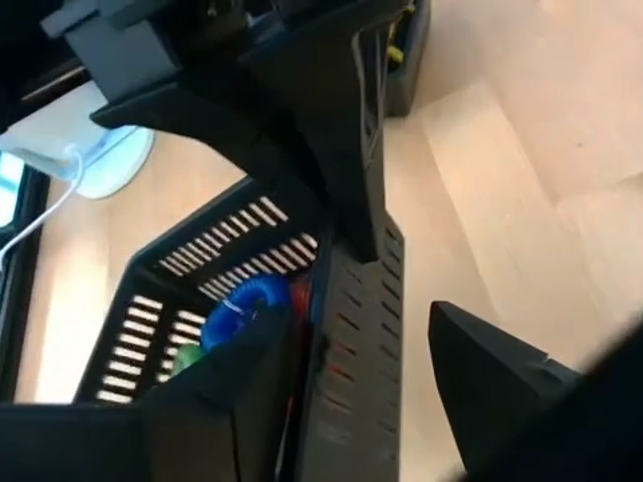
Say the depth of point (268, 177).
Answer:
11.4 centimetres or so.
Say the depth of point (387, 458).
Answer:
11.9 centimetres or so.
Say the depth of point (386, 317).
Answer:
13.2 centimetres or so.
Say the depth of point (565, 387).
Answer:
6.3 centimetres or so.
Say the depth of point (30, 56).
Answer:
10.9 centimetres or so.
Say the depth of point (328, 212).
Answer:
11.9 centimetres or so.
